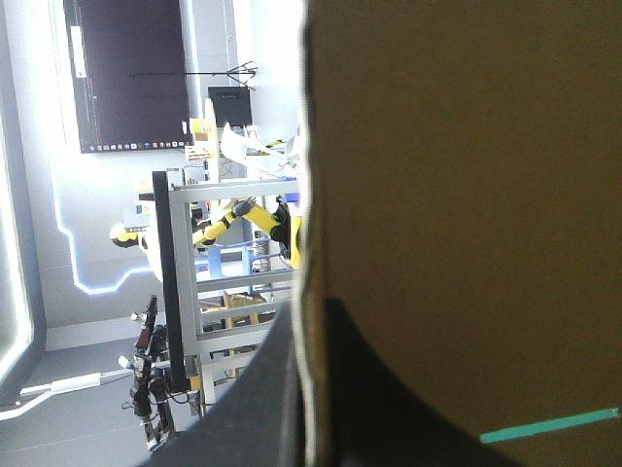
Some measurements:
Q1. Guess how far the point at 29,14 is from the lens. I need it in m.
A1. Around 4.476 m.

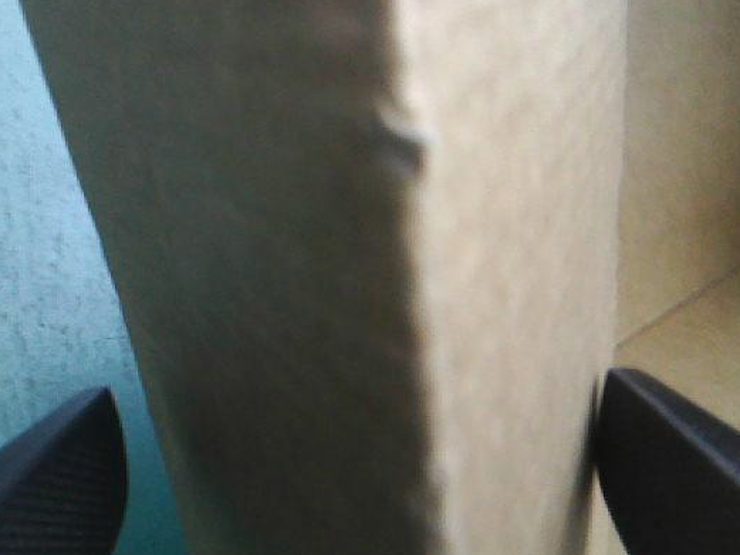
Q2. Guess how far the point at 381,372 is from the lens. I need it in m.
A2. Around 0.065 m.

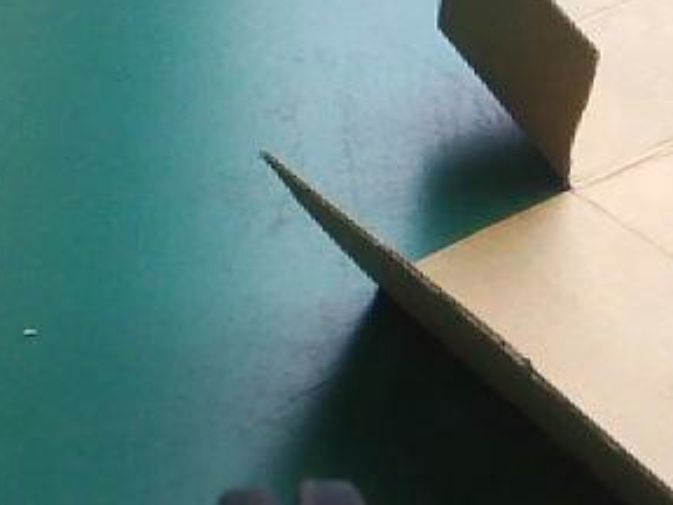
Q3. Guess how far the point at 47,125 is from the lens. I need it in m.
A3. Around 0.491 m.

